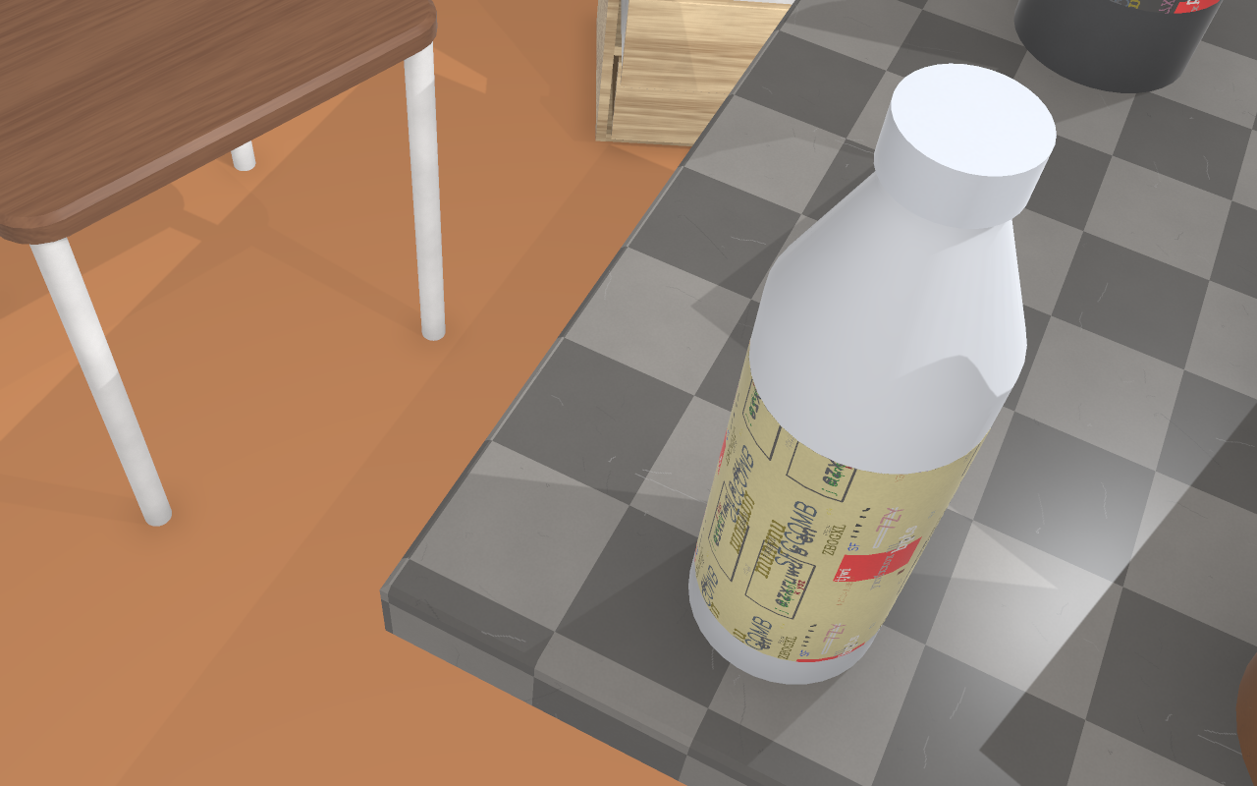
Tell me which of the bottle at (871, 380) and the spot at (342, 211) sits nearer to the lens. bottle at (871, 380)
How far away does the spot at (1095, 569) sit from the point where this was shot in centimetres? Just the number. 39
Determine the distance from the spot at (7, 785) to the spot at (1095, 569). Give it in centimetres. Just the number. 110
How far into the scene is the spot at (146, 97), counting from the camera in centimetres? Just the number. 107
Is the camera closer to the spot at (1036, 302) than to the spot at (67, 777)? yes
